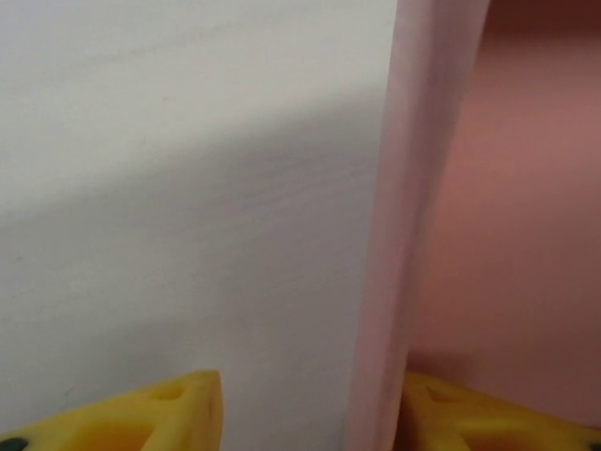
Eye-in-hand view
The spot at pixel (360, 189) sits fifteen centimetres from the camera.
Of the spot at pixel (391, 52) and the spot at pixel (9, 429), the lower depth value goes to the spot at pixel (9, 429).
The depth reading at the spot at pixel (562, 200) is twelve centimetres.
